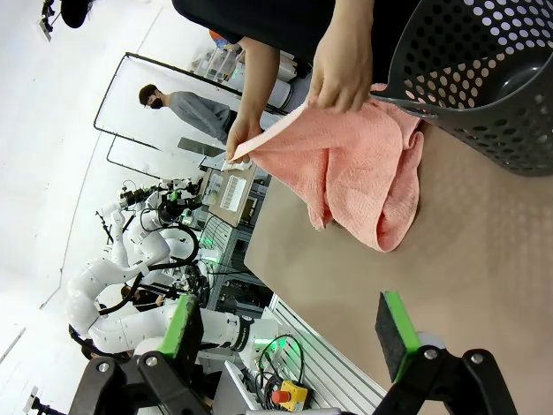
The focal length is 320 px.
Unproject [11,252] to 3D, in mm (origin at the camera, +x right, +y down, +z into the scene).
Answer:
(-3676, 605, 3314)

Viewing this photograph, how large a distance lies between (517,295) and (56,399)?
365.7cm

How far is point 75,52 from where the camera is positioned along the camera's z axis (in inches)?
124.79

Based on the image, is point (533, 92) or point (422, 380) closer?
point (422, 380)

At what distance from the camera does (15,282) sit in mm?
3397

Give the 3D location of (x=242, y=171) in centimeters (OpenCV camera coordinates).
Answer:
(-24.8, -26.2, 232.1)

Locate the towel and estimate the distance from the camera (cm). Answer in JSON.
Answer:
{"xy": [347, 169], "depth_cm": 64.6}

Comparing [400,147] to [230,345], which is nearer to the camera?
[400,147]

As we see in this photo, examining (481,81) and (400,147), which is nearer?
(481,81)

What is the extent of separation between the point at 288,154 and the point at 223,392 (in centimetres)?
107.1

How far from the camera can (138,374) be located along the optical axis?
9.8 cm

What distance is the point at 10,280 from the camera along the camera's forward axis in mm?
3354

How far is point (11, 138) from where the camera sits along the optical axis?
10.075ft

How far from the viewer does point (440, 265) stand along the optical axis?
0.438m

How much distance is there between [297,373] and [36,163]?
411.3 cm

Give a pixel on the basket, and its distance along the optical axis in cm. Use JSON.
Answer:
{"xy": [488, 69], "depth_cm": 37.9}

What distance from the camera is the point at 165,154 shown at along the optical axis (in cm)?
388.5

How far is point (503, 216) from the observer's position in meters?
0.360

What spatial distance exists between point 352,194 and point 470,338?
1.164 feet
